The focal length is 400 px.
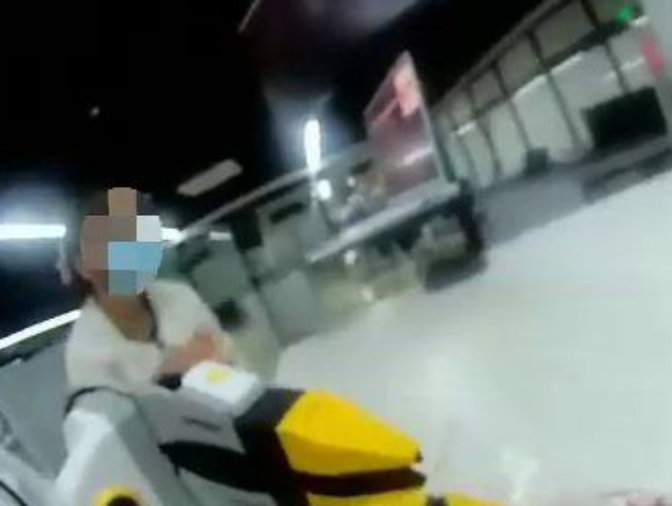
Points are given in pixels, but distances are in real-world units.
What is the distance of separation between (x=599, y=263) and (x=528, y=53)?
451.2 centimetres

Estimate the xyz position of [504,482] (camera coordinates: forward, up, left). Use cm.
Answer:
(15.7, -11.2, -7.9)

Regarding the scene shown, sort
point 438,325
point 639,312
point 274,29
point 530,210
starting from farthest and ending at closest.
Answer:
point 530,210 > point 274,29 > point 438,325 > point 639,312

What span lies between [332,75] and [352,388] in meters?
0.641

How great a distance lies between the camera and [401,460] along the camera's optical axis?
0.113 m

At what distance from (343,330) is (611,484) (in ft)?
1.694

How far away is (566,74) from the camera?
134.59 inches

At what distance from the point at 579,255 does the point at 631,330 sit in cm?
24.7

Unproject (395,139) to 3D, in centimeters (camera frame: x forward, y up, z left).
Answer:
(77.7, 23.1, -11.3)

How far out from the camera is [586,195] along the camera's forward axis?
195.9 cm

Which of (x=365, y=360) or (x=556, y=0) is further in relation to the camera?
(x=556, y=0)

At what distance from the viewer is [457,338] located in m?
0.368

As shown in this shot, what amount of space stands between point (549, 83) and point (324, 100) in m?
4.008

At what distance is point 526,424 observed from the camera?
0.626 ft

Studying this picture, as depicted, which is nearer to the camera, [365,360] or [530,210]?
[365,360]

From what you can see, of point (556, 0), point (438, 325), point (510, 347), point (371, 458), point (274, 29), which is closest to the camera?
point (371, 458)

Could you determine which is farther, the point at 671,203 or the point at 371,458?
the point at 671,203

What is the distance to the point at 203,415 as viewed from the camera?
0.142m

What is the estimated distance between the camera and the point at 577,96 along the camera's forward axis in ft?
11.111

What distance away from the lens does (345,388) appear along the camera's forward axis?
37.7 centimetres

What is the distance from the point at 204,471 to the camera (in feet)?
0.505

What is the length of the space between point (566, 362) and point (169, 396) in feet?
0.801

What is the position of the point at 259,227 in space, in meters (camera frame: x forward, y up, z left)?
(4.509, 0.302, 0.887)
